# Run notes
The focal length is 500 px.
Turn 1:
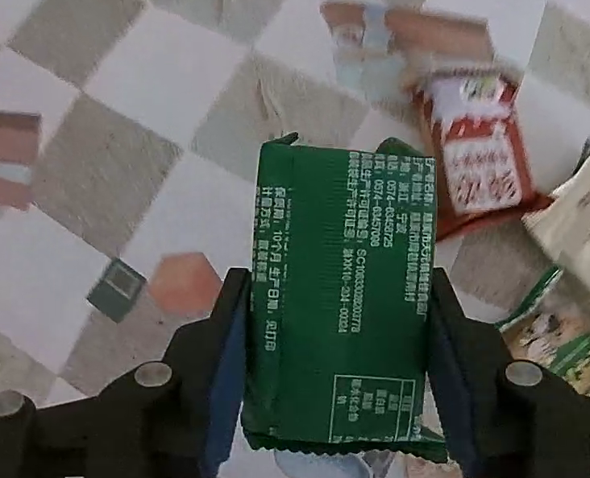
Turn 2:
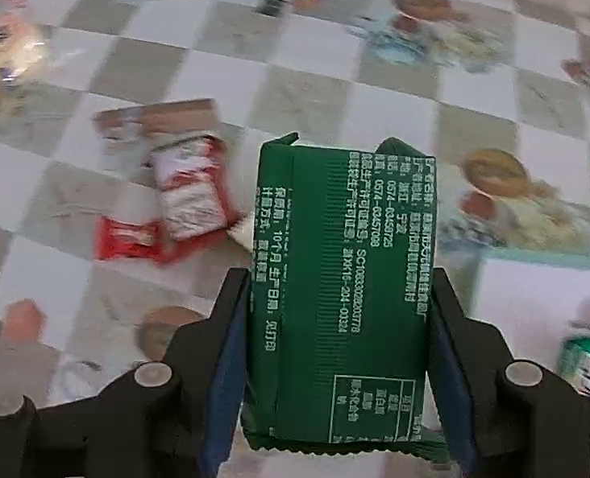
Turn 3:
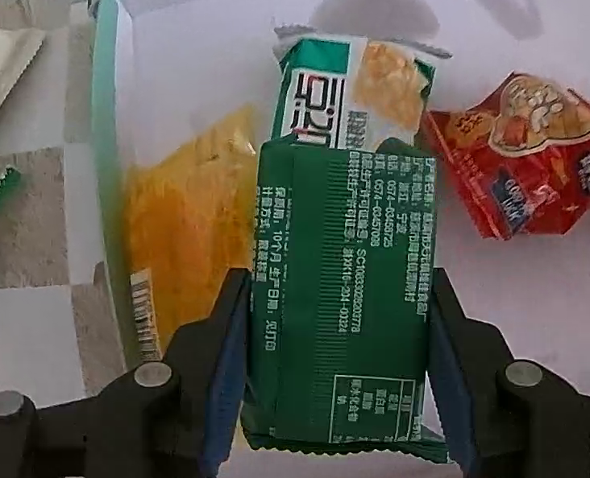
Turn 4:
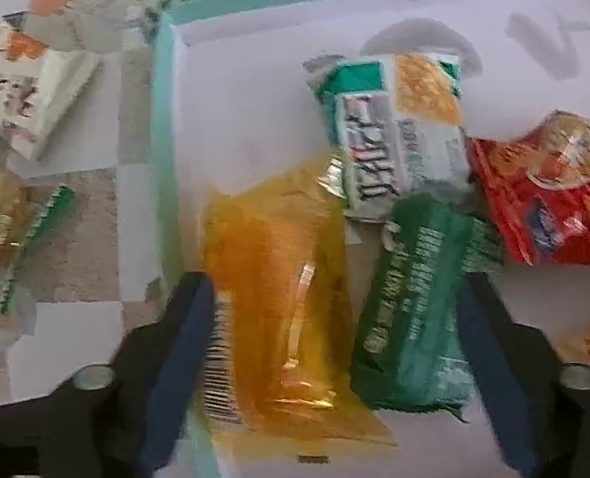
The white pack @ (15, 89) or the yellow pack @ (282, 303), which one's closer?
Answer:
The yellow pack.
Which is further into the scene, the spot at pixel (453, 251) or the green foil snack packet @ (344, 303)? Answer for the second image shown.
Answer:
The spot at pixel (453, 251).
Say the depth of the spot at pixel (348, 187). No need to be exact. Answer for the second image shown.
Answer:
106 mm.
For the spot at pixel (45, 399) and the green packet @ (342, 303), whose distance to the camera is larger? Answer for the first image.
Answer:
The spot at pixel (45, 399).
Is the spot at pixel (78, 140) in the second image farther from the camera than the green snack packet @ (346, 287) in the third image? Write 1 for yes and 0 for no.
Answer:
1
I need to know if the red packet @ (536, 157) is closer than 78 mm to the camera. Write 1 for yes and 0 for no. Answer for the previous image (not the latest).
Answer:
0
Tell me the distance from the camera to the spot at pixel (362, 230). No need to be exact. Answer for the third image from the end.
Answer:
106 mm.
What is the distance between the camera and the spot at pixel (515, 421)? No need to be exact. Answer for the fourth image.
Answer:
75 mm.
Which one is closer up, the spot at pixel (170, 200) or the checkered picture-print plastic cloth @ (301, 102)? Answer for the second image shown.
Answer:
The spot at pixel (170, 200).
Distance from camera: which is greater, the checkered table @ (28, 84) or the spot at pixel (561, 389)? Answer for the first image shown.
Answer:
The checkered table @ (28, 84).
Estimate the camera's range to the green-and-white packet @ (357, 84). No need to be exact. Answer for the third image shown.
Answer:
167 mm.
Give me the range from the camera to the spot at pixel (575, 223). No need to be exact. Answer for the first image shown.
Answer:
203 mm.
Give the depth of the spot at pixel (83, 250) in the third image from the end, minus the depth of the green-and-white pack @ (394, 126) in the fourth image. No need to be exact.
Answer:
125 mm.
